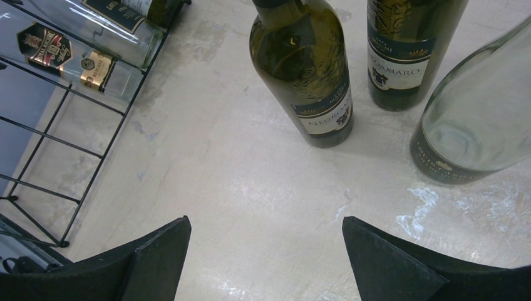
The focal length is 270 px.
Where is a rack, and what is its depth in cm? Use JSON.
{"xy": [59, 241], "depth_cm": 47.5}
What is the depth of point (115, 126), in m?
0.514
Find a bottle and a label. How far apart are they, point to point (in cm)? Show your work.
Bottle: at (295, 41), depth ≈ 18.2 cm
Label: at (96, 64), depth ≈ 44.1 cm
Difference across the image ≈ 31.0 cm
Depth difference = 44.1 - 18.2 = 25.9 cm
Total distance = √(difference across the image² + depth difference²) = √(31.0² + 25.9²) = 40.4 cm
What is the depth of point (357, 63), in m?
0.386
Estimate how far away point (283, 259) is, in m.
0.353
